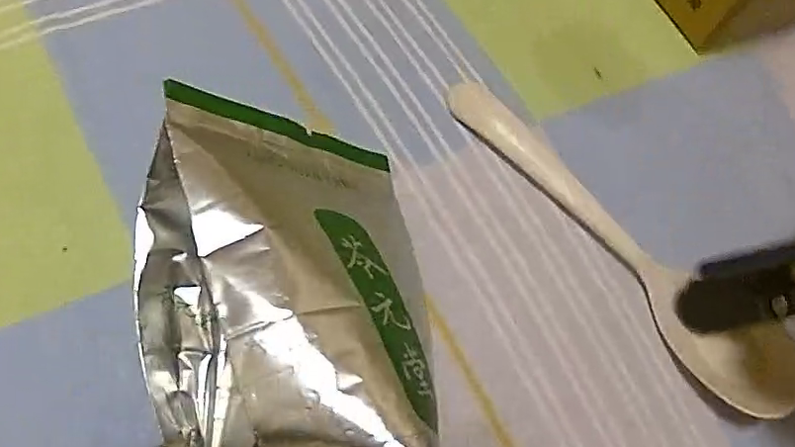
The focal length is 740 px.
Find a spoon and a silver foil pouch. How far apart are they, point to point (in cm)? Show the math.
Spoon: pixel (591, 212), depth ≈ 23.7 cm
Silver foil pouch: pixel (292, 347), depth ≈ 13.2 cm
Offset across the image ≈ 10.8 cm
Depth offset = 23.7 - 13.2 = 10.5 cm
Straight-line distance = √(offset across the image² + depth offset²) = √(10.8² + 10.5²) = 15.1 cm
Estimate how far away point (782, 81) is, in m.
0.29
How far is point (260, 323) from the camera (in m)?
0.13
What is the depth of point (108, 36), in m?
0.23
